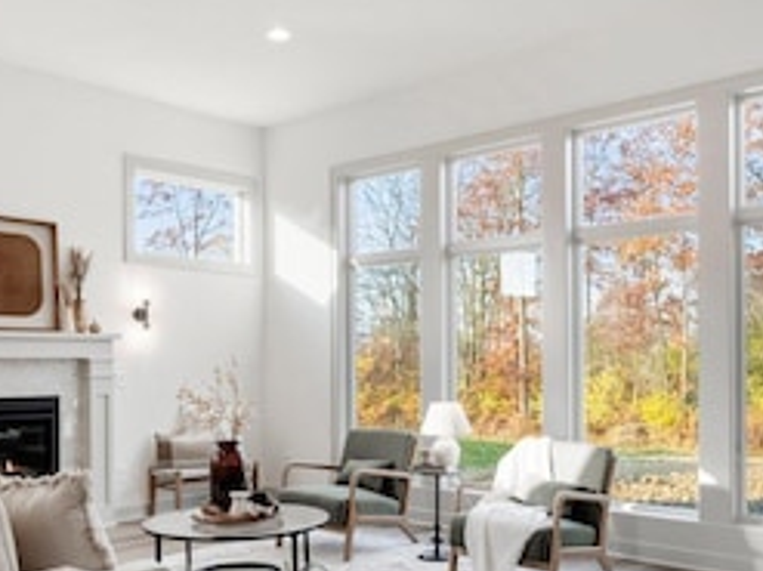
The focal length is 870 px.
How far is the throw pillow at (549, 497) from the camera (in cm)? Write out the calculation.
Endpoints: (521, 500), (585, 491)
Actual span ≈ 39.2 cm
Span in pixels = √((585 − 521)² + (500 − 491)²) = 65 px
Depth = focal length × actual span / span in pixels = 870 × 39.2 / 65 = 524.7 cm
